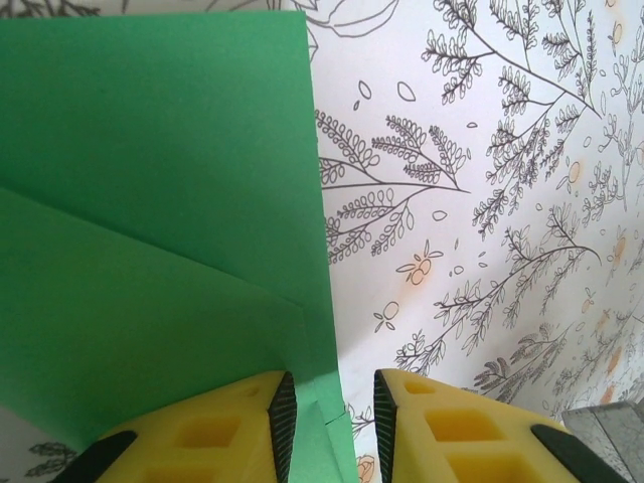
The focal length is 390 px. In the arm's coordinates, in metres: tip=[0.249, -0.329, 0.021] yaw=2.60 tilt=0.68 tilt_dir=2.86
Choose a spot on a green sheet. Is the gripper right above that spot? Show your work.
Green sheet: pixel (164, 130)
Spot straight below the gripper: (318, 374)
Offset right in the image ≈ -0.031 m
Offset up in the image ≈ 0.059 m
Image right, in the arm's axes = (cos(yaw), sin(yaw)) = (cos(2.60), sin(2.60)) = (-0.857, 0.516)
Image up, in the arm's axes = (-sin(yaw), cos(yaw)) = (-0.516, -0.857)
Move = offset right · image right + offset up · image up = -0.031 · (-0.857, 0.516) + 0.059 · (-0.516, -0.857) = (-0.004, -0.067) m
Goal = tip + move = (0.249, -0.329) + (-0.004, -0.067) = (0.245, -0.396) m
Distance to move = √((-0.004)² + (-0.067)²) = 0.067 m
Lined up (within 0.02 m)? 0.067 ≥ 0.02, so no
